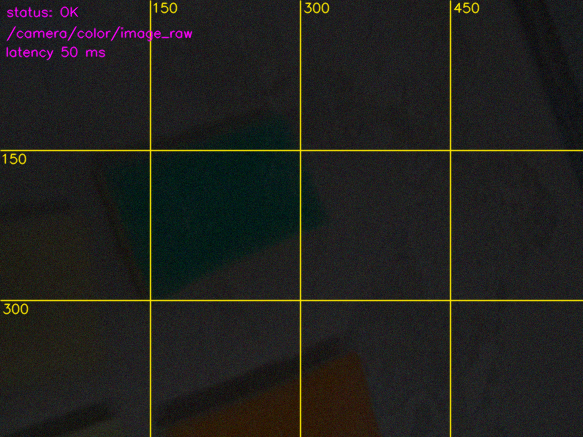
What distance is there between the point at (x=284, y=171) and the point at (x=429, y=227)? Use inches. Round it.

approx. 5 inches

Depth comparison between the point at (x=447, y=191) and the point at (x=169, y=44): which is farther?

the point at (x=447, y=191)

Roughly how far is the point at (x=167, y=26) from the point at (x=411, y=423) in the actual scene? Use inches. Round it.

approx. 11 inches

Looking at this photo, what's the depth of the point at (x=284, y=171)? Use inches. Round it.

approx. 15 inches

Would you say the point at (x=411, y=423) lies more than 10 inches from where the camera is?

yes

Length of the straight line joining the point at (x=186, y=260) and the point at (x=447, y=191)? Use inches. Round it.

approx. 8 inches

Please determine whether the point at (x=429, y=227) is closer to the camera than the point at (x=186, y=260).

no

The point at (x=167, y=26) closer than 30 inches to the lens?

yes

